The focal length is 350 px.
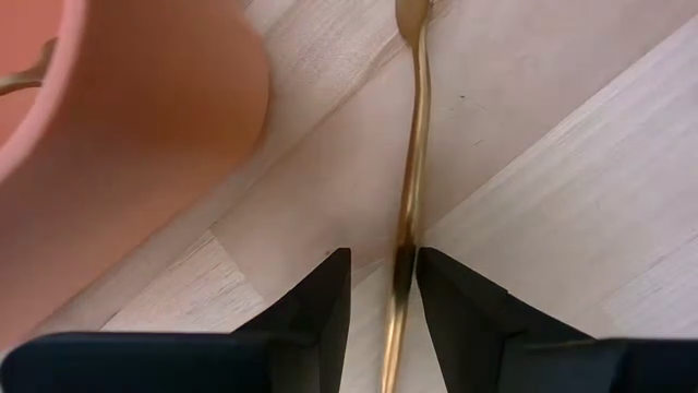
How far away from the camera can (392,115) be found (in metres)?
0.105

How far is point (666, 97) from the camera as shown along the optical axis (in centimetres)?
9.1

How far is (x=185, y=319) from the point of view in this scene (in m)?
0.124

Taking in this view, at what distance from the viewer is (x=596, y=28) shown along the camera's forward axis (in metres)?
0.093

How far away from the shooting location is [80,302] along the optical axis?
0.133 metres

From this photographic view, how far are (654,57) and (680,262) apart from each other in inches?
2.14

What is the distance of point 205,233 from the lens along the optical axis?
0.120 m

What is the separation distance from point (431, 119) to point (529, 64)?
30 mm

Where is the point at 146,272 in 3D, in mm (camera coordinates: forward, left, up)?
(126, 74, -26)

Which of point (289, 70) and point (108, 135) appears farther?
point (289, 70)

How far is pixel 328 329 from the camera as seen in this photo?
0.063m

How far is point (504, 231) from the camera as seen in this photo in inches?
3.99

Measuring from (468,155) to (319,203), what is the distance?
4.7cm

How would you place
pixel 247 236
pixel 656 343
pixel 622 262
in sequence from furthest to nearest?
pixel 247 236
pixel 622 262
pixel 656 343

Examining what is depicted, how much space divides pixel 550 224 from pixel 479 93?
42 mm

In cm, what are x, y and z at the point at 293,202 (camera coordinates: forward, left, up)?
(11.3, 1.9, -0.1)

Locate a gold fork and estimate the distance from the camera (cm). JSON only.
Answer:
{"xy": [411, 164], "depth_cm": 10.4}
